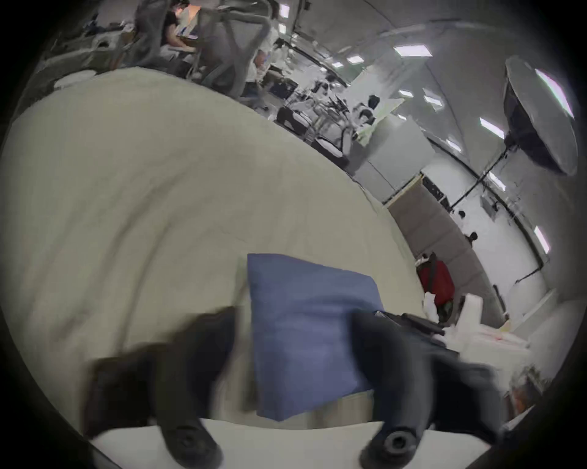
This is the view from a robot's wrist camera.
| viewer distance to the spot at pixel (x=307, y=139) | 328.5 centimetres. |
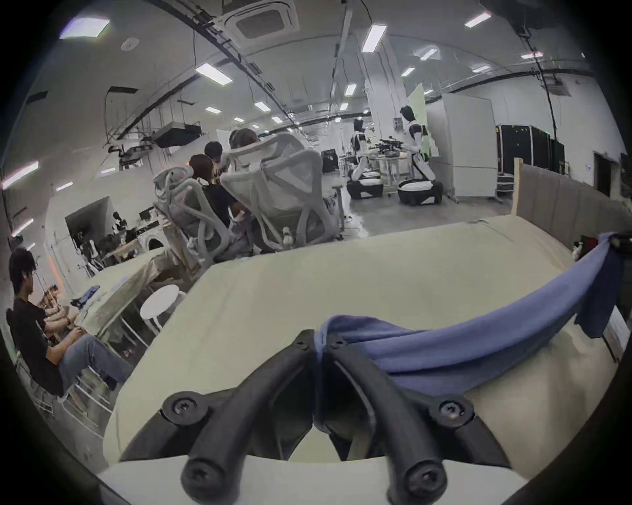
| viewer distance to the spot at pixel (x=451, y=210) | 212.8 centimetres. |
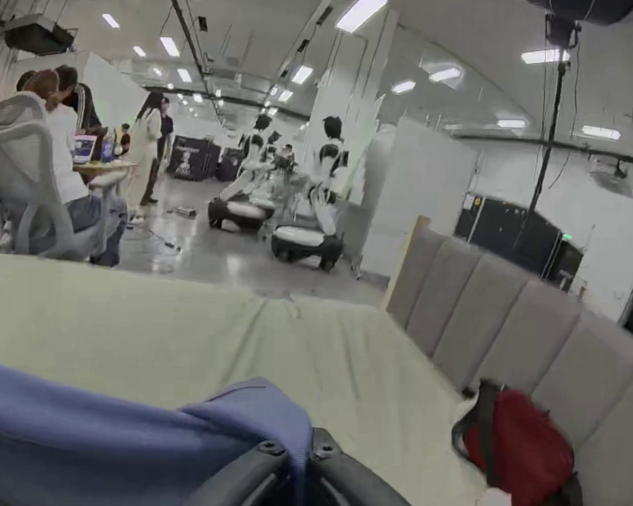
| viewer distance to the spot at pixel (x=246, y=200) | 383.5 centimetres. |
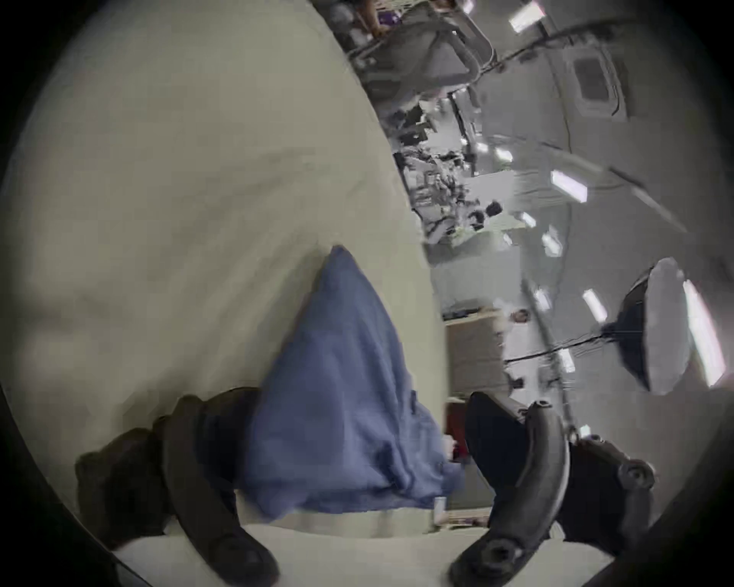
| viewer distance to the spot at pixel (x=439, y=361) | 84.6 centimetres. |
